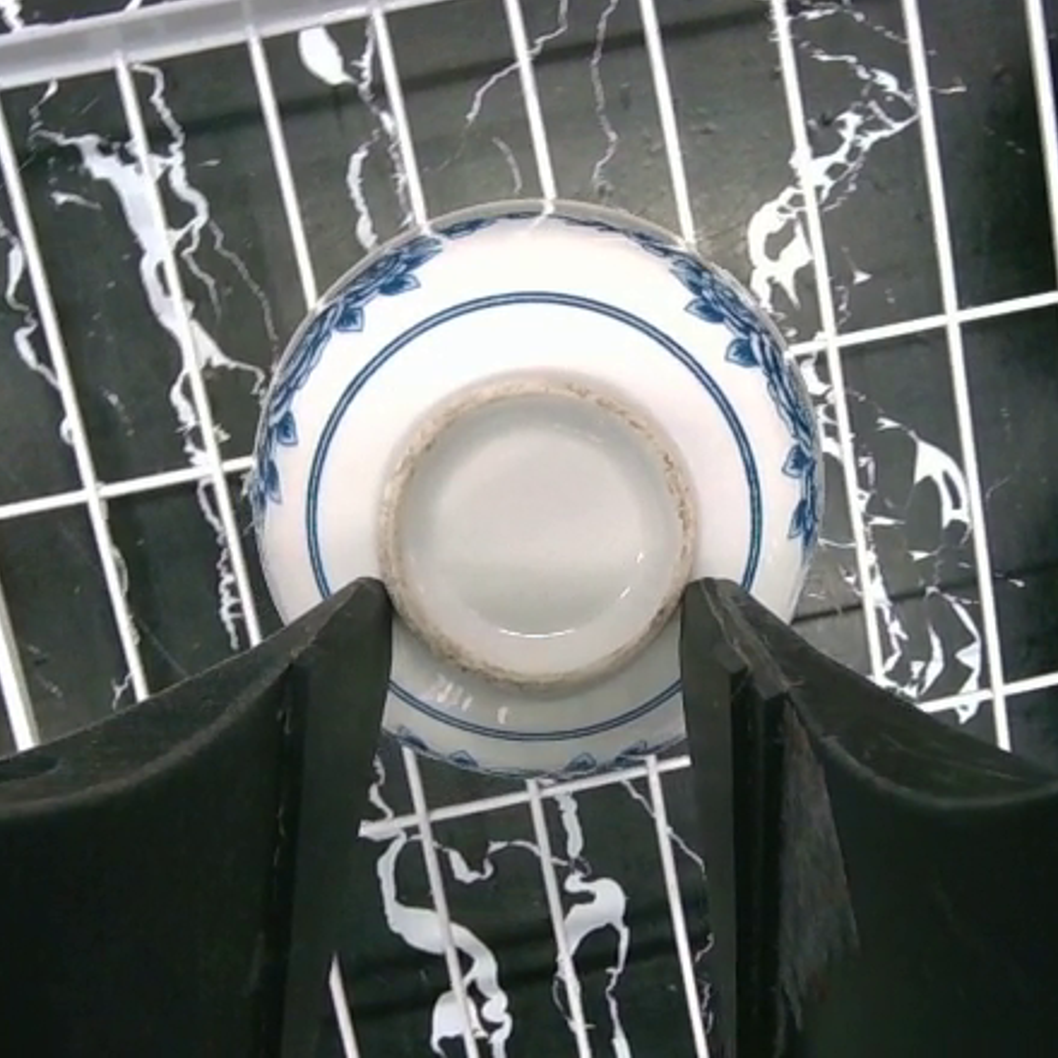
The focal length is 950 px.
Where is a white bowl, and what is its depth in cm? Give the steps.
Pixel: (535, 421)
Edges: (394, 639), (718, 273)
Apparent size = sqrt((718 - 394)**2 + (639 - 273)**2) = 489 px
Real size ~ 7.8 cm
Distance = focal length * real size / apparent size = 950 * 7.8 / 489 = 15.2 cm
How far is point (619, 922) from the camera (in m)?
0.26
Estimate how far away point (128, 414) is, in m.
0.24
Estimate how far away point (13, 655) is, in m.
0.23
